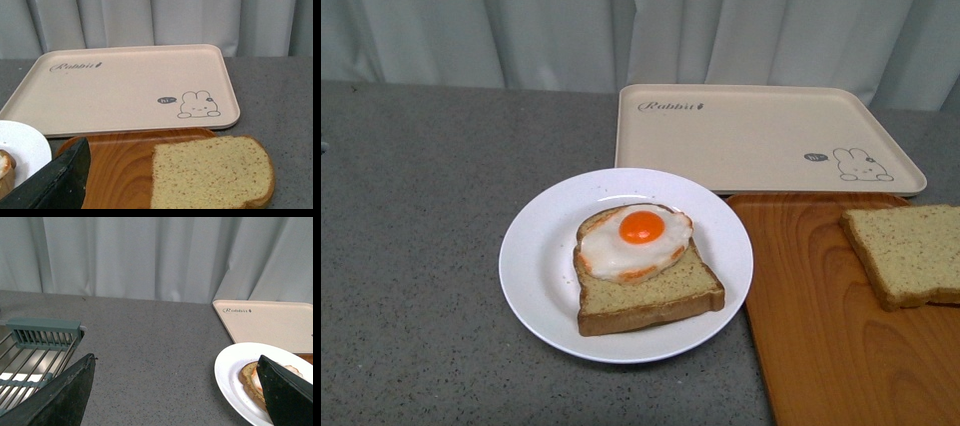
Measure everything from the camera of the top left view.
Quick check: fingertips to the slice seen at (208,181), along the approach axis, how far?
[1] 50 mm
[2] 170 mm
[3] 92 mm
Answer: [2]
